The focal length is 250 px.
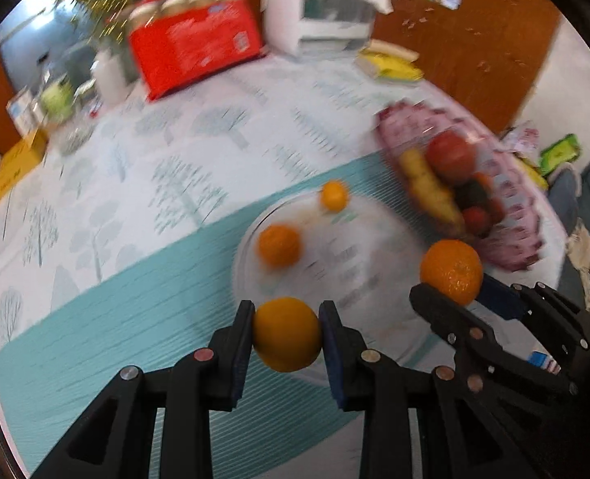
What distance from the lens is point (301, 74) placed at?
44.4 centimetres

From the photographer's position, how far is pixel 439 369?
6.6 cm

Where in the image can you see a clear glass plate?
(370, 230)

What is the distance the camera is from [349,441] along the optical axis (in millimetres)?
158

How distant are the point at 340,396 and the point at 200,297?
175 mm

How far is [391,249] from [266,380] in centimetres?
18.0

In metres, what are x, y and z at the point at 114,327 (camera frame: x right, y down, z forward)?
(-0.170, 0.083, 0.182)

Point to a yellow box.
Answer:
(15, 165)

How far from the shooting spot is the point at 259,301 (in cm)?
21.5

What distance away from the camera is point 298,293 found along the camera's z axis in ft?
0.728

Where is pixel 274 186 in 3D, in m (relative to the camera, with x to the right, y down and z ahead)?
(-0.023, -0.060, 0.280)

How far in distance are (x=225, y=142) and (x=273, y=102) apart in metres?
0.129

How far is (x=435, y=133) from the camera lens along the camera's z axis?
12.75 inches

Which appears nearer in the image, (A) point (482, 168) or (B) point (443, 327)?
(B) point (443, 327)

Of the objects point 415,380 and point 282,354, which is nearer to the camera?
point 415,380

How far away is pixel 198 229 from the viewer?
0.244 m

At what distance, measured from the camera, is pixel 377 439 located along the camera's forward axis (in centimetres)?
4.3

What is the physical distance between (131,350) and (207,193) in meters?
0.184

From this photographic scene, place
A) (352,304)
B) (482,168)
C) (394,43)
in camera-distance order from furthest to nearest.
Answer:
(394,43), (482,168), (352,304)
